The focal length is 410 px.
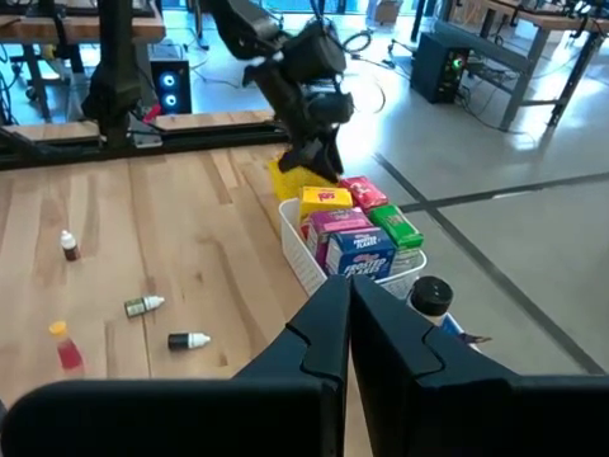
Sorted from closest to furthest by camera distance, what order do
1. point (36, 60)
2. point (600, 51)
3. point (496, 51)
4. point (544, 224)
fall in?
point (544, 224) < point (36, 60) < point (496, 51) < point (600, 51)

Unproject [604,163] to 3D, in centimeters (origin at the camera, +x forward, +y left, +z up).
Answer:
(289.2, -217.5, 47.3)

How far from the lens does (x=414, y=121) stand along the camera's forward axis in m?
3.175

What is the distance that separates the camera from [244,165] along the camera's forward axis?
0.847 metres

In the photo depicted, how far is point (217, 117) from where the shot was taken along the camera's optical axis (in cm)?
98.4

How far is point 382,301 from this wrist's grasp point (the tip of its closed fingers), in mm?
23

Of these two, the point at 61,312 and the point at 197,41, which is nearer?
the point at 61,312

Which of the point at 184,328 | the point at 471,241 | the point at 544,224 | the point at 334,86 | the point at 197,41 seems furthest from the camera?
the point at 197,41

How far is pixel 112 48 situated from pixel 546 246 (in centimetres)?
215.0

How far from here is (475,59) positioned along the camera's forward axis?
11.094 feet

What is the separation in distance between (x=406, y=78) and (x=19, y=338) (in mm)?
4008

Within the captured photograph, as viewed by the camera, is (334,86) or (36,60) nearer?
(334,86)

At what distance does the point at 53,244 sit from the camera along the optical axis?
2.042ft

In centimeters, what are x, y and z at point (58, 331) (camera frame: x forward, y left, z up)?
(43.7, 25.6, -10.8)

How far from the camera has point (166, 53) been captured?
2.392 metres

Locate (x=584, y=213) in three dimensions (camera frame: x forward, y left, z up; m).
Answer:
(2.378, -1.661, 0.086)

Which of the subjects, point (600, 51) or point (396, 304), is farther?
point (600, 51)

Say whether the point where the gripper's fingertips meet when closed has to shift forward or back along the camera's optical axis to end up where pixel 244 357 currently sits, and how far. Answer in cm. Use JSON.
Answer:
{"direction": "forward", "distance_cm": 39.3}

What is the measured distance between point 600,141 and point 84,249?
3766 millimetres

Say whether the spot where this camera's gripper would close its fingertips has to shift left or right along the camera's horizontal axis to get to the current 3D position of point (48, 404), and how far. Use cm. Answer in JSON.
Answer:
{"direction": "left", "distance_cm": 3.5}

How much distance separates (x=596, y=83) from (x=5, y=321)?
17.637ft

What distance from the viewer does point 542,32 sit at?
8.799 ft

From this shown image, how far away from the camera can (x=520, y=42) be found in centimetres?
322.7

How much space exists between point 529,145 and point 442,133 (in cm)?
66.1

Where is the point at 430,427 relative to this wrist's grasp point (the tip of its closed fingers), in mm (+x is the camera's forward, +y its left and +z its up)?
(-56, -2, -8)

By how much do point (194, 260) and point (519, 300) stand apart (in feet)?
5.368

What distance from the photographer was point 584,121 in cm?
345.1
